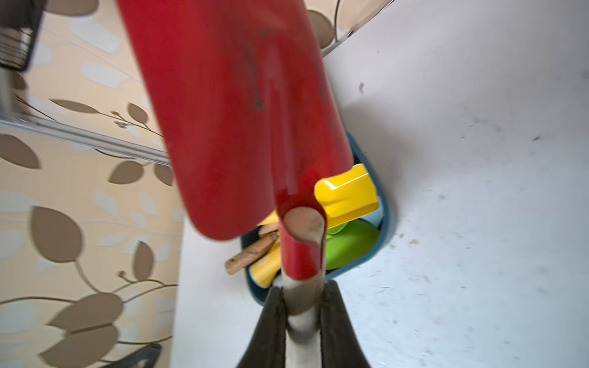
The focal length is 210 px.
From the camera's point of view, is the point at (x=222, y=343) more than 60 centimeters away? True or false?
false
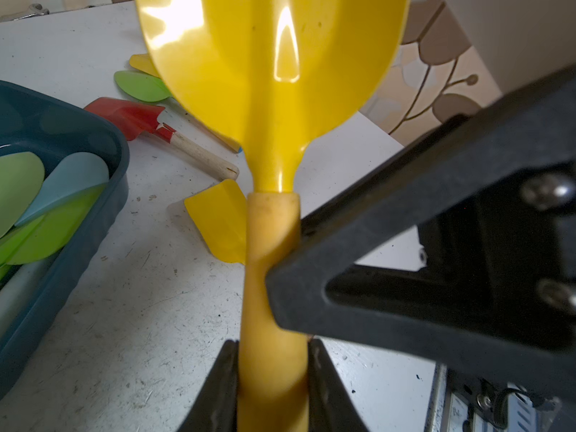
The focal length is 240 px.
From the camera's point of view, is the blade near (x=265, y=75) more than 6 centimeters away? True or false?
true
